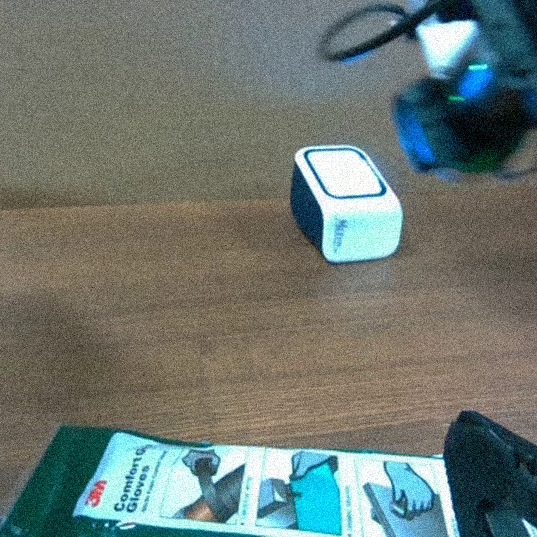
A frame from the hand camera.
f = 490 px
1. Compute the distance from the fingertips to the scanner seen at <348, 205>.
Looks like 16.6 inches.
